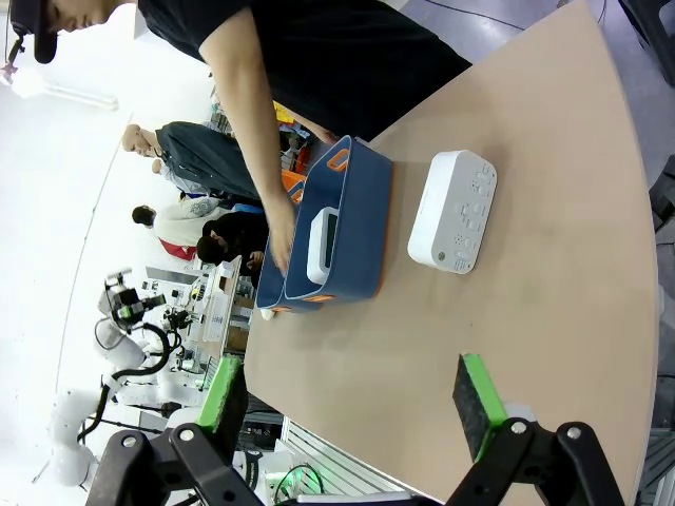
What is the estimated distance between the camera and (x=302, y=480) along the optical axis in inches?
37.14

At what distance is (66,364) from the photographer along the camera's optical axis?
130.72 inches

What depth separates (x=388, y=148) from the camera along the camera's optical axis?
0.693 m

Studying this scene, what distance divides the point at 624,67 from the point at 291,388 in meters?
1.559

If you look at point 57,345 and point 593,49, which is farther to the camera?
point 57,345

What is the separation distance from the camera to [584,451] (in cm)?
7.9

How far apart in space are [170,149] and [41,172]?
286.2 centimetres

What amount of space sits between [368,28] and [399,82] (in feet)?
0.415

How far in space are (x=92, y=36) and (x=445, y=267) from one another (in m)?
4.281

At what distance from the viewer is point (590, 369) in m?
0.265

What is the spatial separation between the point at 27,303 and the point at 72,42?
9.330ft

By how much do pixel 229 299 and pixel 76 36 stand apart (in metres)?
3.366

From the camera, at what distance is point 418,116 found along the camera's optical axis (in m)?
0.625

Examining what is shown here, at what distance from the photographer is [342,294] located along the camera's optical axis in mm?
589

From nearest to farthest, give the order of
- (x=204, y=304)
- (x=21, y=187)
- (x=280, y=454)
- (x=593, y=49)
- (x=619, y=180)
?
(x=619, y=180) < (x=593, y=49) < (x=280, y=454) < (x=204, y=304) < (x=21, y=187)

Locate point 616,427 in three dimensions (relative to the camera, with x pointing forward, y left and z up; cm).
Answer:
(22.5, -22.2, -13.3)

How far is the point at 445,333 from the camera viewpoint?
0.442 meters

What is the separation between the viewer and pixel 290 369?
0.839m

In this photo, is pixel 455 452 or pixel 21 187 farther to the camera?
pixel 21 187

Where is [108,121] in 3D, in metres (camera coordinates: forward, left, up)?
(3.828, 2.793, 1.685)

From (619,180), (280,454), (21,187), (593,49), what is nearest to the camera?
(619,180)

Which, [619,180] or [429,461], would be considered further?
[429,461]

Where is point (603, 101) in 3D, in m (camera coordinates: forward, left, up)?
(0.299, -0.272, 0.163)
